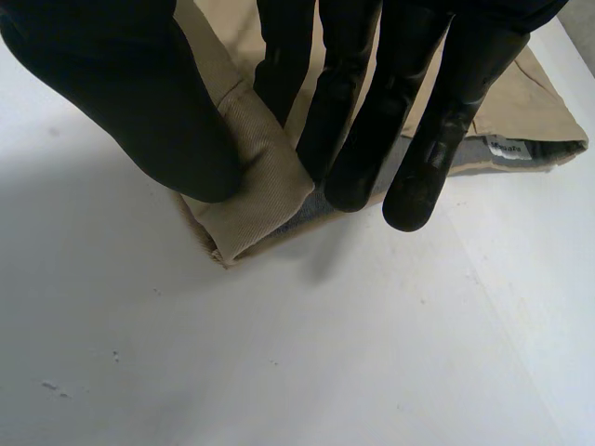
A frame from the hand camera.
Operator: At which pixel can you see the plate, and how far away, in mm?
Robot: not in view
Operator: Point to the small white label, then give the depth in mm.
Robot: <507, 146>, 276mm
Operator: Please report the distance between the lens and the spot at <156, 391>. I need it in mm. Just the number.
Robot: 109
